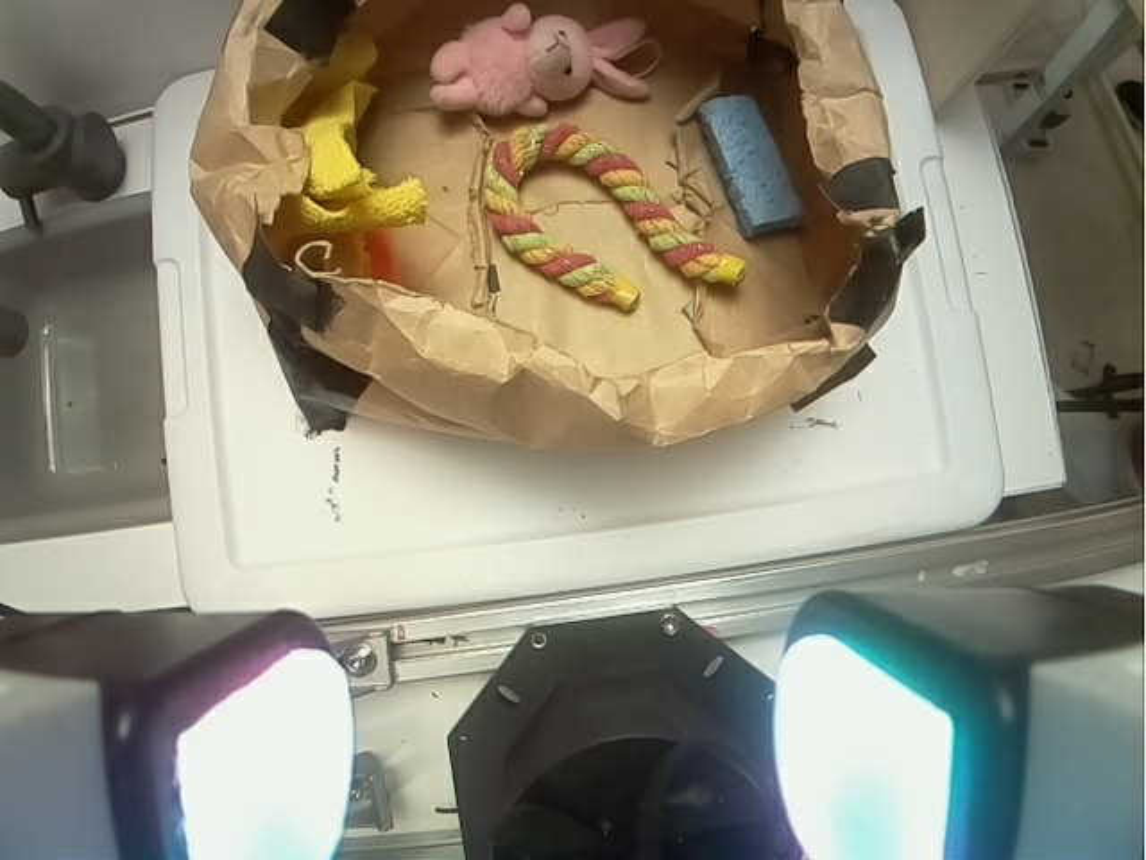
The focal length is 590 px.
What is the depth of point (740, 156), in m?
0.277
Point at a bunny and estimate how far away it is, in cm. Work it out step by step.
Pixel: (514, 63)
Edge pixels: (432, 60), (613, 60)
Span in pixels = 613 - 432 = 181 px
True span: about 9.0 cm
Depth = focal length * true span / span in pixels = 590 * 9.0 / 181 = 29.3 cm
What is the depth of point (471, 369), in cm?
17.2
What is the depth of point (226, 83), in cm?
19.4
